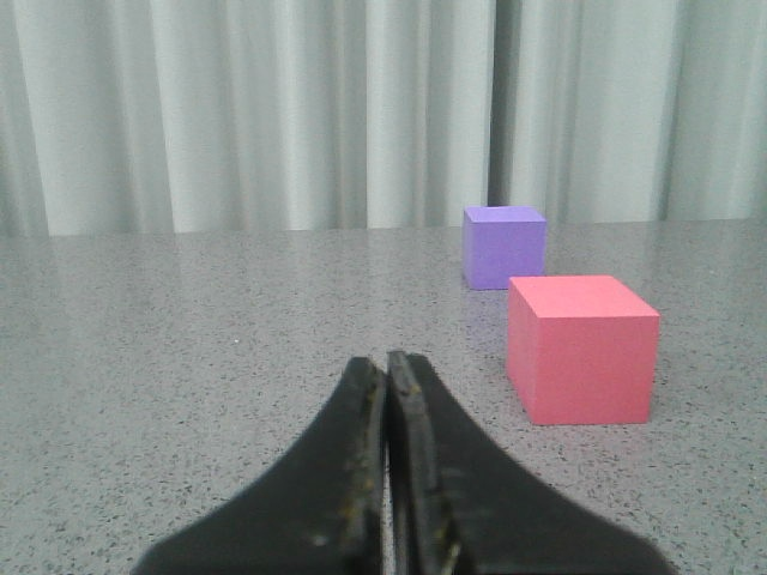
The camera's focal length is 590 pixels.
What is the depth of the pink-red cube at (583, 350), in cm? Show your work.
True span ~ 8.0 cm
Endpoints: (508, 350), (657, 350)
Span in pixels = 657 - 508 = 149 px
Depth = focal length * true span / span in pixels = 590 * 8.0 / 149 = 31.7 cm
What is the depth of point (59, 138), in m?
0.66
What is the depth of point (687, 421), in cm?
30.6
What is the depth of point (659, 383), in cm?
34.3
